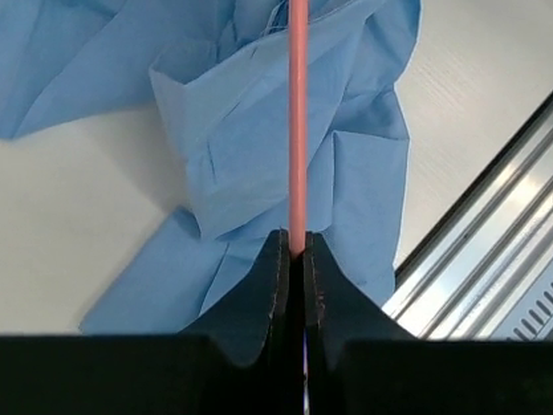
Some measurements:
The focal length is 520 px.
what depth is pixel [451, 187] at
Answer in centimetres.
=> 45.3 cm
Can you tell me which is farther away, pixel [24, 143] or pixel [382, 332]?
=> Pixel [24, 143]
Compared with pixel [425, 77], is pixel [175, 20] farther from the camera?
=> No
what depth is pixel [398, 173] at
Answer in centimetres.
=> 41.1 cm
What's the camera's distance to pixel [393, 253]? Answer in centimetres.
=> 42.9 cm
